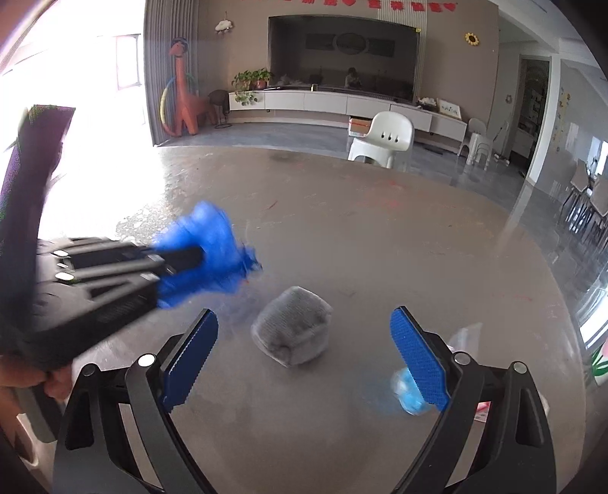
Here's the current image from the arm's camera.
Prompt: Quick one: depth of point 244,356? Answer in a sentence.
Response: From where the picture was taken, point 244,356 is about 0.17 m away.

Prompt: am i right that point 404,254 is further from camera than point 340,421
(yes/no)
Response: yes

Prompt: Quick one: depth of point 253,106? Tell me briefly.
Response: The photo places point 253,106 at a depth of 2.22 m.

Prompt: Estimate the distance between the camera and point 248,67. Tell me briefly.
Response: The z-distance from the camera to point 248,67 is 2.01 m.

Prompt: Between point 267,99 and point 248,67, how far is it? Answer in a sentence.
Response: Taking depth into account, point 248,67 and point 267,99 are 0.52 m apart.

